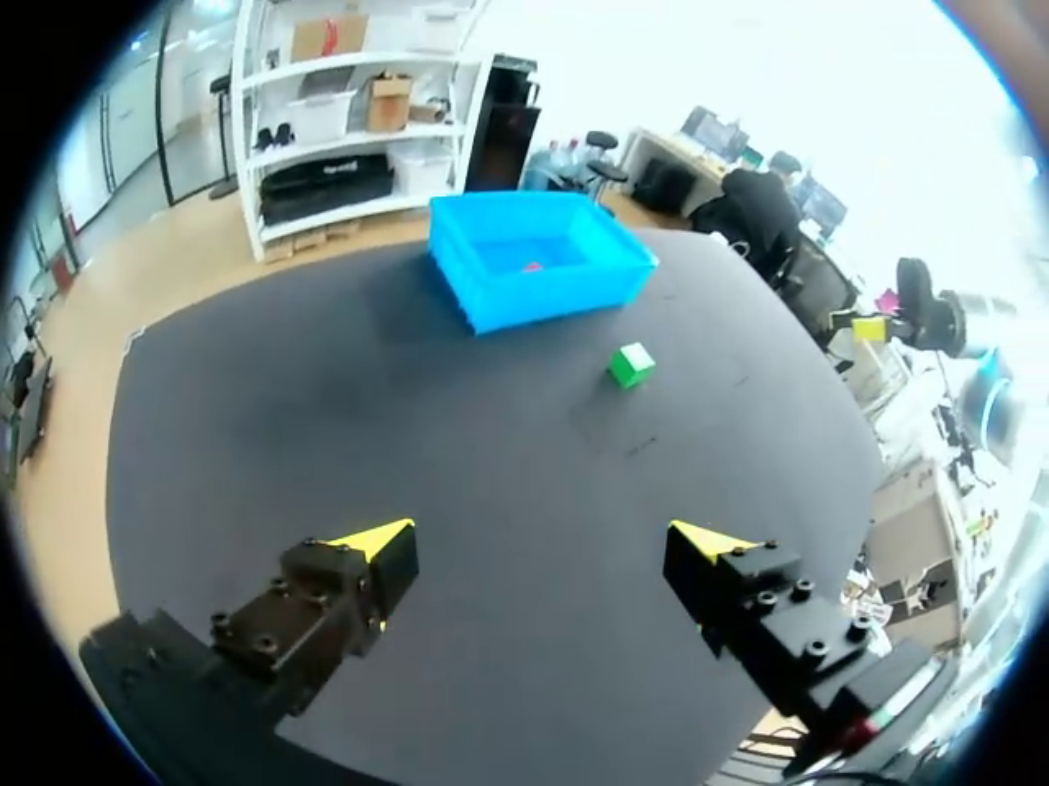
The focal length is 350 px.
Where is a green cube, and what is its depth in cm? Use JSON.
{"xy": [631, 362], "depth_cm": 32.3}
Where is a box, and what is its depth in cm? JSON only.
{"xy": [558, 293], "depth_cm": 33.3}
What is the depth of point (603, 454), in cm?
29.1
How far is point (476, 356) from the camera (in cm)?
31.3
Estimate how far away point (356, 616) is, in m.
0.062
